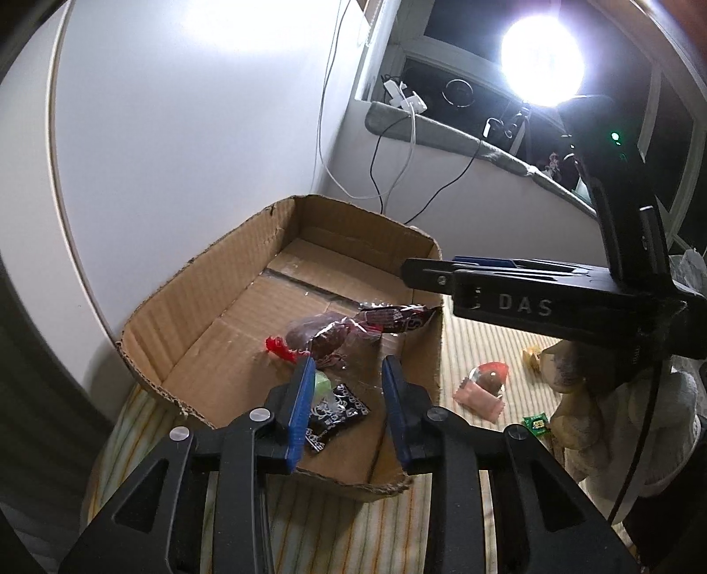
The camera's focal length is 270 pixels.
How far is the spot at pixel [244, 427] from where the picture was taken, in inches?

Estimated at 2.7 inches.

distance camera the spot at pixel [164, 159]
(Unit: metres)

Looks like 0.129 metres.

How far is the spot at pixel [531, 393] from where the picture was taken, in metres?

About 0.228 metres from the camera.

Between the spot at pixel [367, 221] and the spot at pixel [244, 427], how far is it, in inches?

It comes to 10.4 inches.

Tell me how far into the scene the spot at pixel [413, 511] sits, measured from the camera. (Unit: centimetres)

The depth is 12.9 centimetres.

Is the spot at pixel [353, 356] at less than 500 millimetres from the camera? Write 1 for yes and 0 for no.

1

